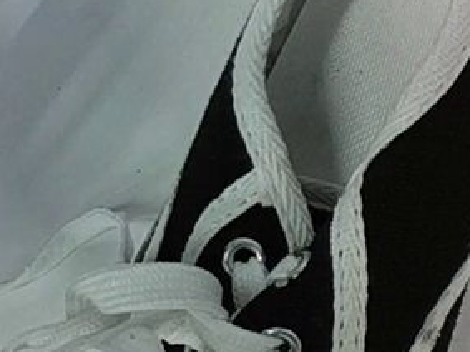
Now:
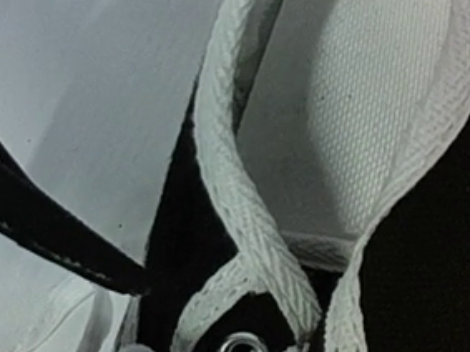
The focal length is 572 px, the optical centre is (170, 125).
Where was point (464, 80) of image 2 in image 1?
[455, 52]
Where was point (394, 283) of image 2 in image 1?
[388, 201]
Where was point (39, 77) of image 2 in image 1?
[74, 33]
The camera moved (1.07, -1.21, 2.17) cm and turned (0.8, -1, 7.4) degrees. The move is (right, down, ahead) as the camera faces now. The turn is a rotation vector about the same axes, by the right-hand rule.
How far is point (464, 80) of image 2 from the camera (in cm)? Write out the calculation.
Same point in image 1: (455, 52)
Lens distortion: too large to triangulate
Depth ~ 7.0 cm
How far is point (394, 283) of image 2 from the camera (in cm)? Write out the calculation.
Same point in image 1: (388, 201)
Lens distortion: too large to triangulate
Depth ~ 7.2 cm
